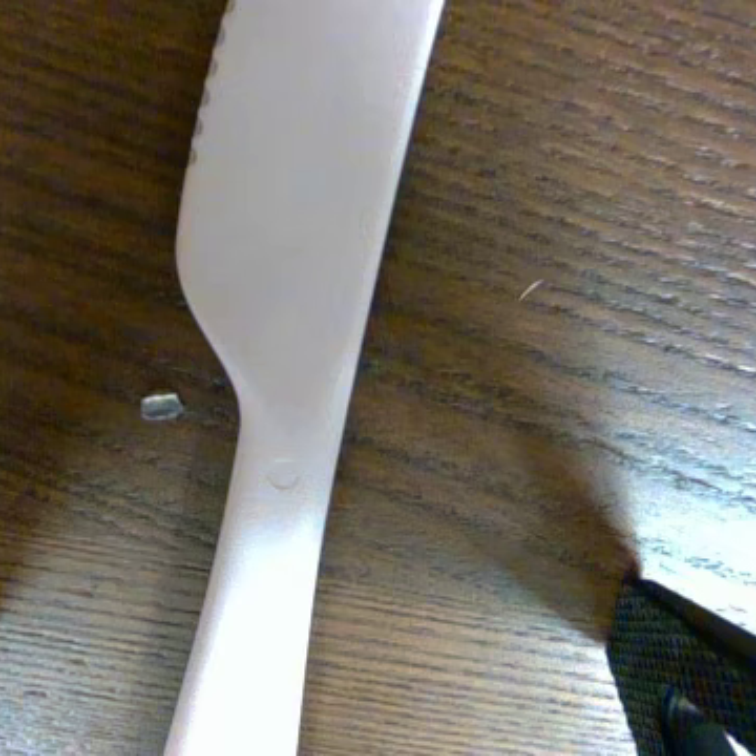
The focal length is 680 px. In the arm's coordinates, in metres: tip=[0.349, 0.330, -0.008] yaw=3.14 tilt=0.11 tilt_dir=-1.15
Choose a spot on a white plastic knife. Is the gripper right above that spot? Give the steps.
White plastic knife: pixel (307, 108)
Going straight down, the gripper lands at: (287, 620)
Offset right in the picture ≈ 0.002 m
Offset up in the picture ≈ 0.066 m
Picture right, in the arm's axes = (cos(yaw), sin(yaw)) = (cos(3.14), sin(3.14)) = (-1.000, 0.002)
Picture up, in the arm's axes = (-sin(yaw), cos(yaw)) = (-0.002, -1.000)
Move = offset right × picture right + offset up × picture up = 0.002 × (-1.000, 0.002) + 0.066 × (-0.002, -1.000) = (-0.002, -0.066) m
Goal = tip + move = (0.349, 0.330) + (-0.002, -0.066) = (0.347, 0.264) m
Length of the move = √((-0.002)² + (-0.066)²) = 0.066 m
Lined up (within 0.02 m)? 0.066 ≥ 0.02, so no
